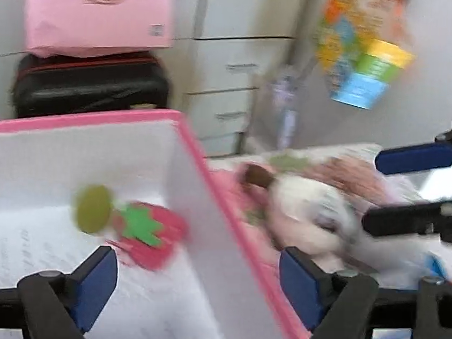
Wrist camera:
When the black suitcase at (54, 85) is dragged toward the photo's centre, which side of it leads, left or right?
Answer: right
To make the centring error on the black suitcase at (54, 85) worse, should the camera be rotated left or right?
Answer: right
